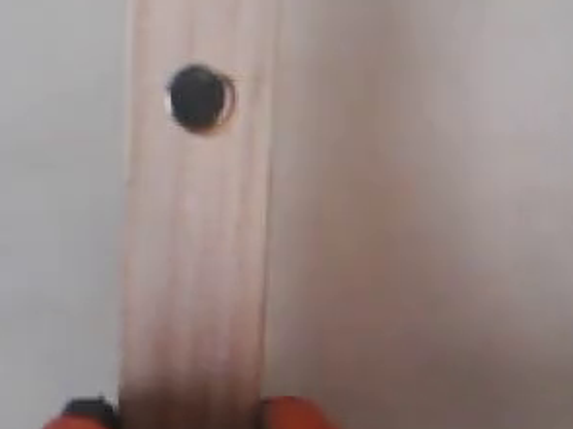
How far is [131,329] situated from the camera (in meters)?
0.10

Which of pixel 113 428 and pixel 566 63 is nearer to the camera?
pixel 113 428

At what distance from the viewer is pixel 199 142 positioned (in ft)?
0.33

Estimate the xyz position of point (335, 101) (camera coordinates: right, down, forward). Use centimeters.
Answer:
(0.7, -1.6, 14.1)

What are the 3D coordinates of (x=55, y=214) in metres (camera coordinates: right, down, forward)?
(-0.035, 0.000, 0.143)

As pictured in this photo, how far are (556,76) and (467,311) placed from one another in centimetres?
3.6

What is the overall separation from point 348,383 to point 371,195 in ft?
0.10

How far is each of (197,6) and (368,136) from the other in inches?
1.90

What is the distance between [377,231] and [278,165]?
1.8 cm

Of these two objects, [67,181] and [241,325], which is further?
[67,181]

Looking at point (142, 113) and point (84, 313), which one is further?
point (84, 313)

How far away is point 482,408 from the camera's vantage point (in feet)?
0.49

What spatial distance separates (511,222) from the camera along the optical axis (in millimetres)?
144

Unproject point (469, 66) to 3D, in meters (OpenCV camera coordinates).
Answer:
(0.026, -0.021, 0.140)

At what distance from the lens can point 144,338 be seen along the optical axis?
0.10 m

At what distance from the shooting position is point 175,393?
10.6 cm

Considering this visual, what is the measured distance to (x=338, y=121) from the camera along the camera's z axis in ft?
0.46

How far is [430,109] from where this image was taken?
0.14 meters

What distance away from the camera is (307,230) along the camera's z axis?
144mm
